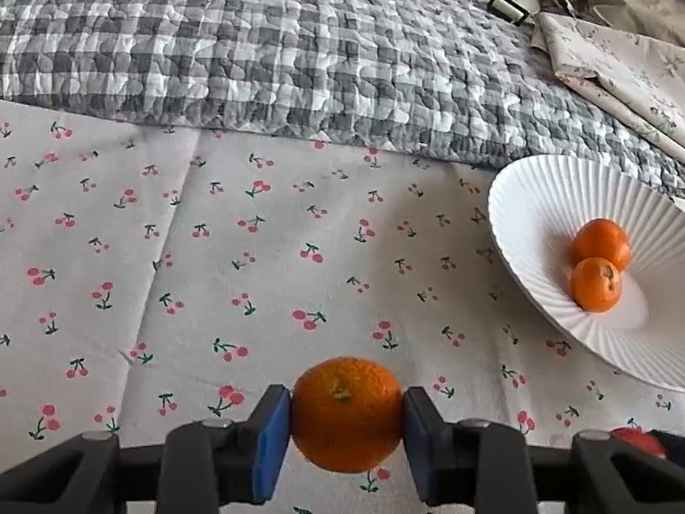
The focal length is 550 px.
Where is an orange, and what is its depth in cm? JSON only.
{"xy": [347, 404], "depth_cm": 14.1}
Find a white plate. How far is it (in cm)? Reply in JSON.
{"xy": [679, 327], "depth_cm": 33.1}
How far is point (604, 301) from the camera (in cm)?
32.4
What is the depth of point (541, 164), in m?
0.393
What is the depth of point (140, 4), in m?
0.386
